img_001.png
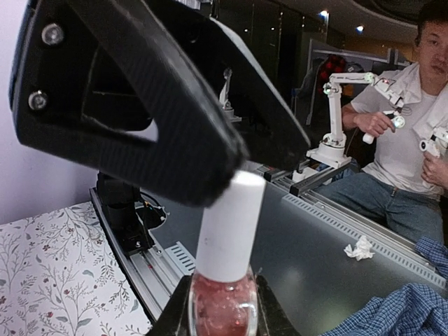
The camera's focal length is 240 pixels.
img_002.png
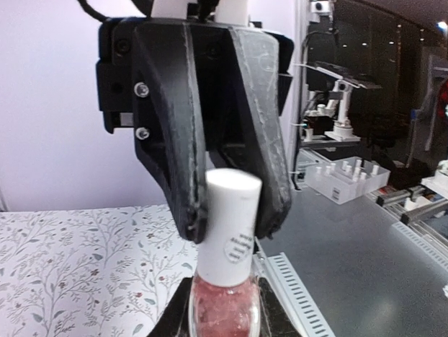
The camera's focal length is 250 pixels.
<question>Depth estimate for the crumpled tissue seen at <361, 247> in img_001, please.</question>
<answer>About 43.7 centimeters.</answer>
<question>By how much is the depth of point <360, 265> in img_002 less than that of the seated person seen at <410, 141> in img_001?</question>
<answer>24.2 centimeters.</answer>
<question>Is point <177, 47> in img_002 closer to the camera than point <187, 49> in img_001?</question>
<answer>Yes.</answer>
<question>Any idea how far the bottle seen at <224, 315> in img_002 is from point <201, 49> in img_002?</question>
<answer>About 9.9 centimeters.</answer>
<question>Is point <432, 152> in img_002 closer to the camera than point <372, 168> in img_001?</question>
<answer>No.</answer>
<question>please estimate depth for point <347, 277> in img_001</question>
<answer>About 39.6 centimeters.</answer>
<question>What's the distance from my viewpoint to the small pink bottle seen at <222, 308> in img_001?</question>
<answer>About 6.2 centimeters.</answer>
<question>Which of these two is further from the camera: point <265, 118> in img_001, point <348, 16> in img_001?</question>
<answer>Point <348, 16> in img_001.</answer>
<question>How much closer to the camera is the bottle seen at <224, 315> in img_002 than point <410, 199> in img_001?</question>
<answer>65.1 centimeters.</answer>
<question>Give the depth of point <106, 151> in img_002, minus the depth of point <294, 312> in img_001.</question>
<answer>30.8 centimeters.</answer>
